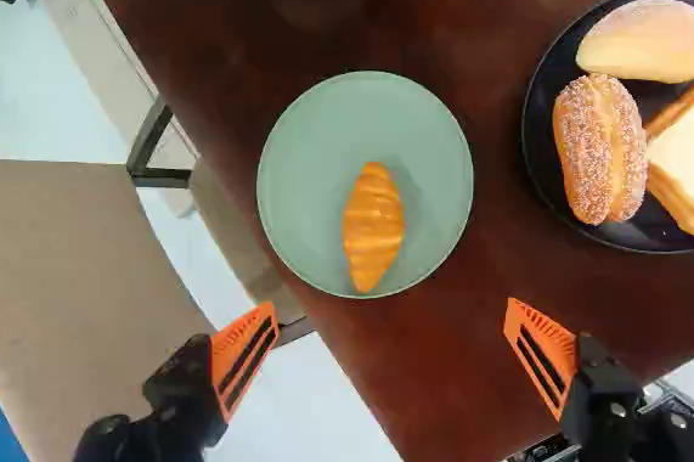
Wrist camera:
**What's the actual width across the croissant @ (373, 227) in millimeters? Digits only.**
67

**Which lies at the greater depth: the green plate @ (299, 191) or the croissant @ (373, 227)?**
green plate

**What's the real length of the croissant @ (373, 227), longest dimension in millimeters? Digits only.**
140

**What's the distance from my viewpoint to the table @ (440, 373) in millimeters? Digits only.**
345

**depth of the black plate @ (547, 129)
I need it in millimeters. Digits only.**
306

